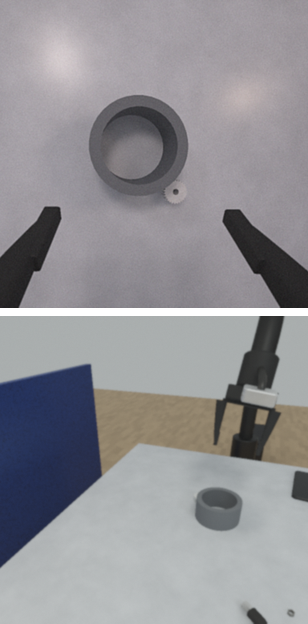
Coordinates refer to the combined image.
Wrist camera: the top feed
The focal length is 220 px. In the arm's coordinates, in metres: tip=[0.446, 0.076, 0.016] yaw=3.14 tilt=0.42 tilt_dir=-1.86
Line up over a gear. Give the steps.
Gear: pixel (177, 192)
Where the gripper would land: (120, 185)
Error right in the image ~ 0.072 m
Error up in the image ~ -0.014 m
Image right, in the arm's axes = (cos(yaw), sin(yaw)) = (cos(3.14), sin(3.14)) = (-1.000, 0.002)
Image up, in the arm's axes = (-sin(yaw), cos(yaw)) = (-0.002, -1.000)
Move = error right * image right + error up * image up = 0.072 * (-1.000, 0.002) + (-0.014) * (-0.002, -1.000) = (-0.072, 0.014) m
Target = tip + move = (0.446, 0.076) + (-0.072, 0.014) = (0.374, 0.090) m
Length of the move = sqrt((-0.072)**2 + 0.014**2) = 0.073 m
Lined up before moving (within 0.02 m)? 0.073 >= 0.02, so no
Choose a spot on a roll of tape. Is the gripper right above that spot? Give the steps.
Roll of tape: pixel (169, 136)
Where the gripper would land: (120, 185)
Error right in the image ~ 0.055 m
Error up in the image ~ 0.050 m
Image right, in the arm's axes = (cos(yaw), sin(yaw)) = (cos(3.14), sin(3.14)) = (-1.000, 0.002)
Image up, in the arm's axes = (-sin(yaw), cos(yaw)) = (-0.002, -1.000)
Move = error right * image right + error up * image up = 0.055 * (-1.000, 0.002) + 0.050 * (-0.002, -1.000) = (-0.055, -0.050) m
Target = tip + move = (0.446, 0.076) + (-0.055, -0.050) = (0.391, 0.026) m
Length of the move = sqrt((-0.055)**2 + (-0.050)**2) = 0.074 m
Lined up (within 0.02 m)? 0.074 >= 0.02, so no
